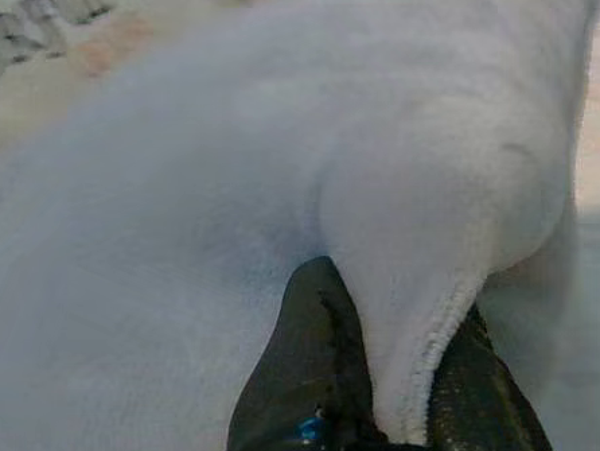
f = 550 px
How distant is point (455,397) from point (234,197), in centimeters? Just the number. 6.7
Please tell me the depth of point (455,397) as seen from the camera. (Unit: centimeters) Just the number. 6.0
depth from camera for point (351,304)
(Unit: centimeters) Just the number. 7.2
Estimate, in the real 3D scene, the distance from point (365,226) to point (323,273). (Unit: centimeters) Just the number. 1.0
